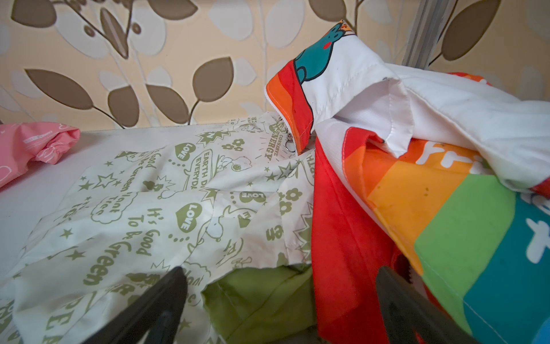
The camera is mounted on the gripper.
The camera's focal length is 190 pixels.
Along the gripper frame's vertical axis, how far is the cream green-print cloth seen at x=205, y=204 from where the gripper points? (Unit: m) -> down: 0.040 metres
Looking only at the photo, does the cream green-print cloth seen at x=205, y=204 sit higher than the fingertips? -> yes
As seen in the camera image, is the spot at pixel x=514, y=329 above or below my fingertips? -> below
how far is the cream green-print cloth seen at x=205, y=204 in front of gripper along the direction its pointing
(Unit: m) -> 0.108 metres
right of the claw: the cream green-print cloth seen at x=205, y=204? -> no
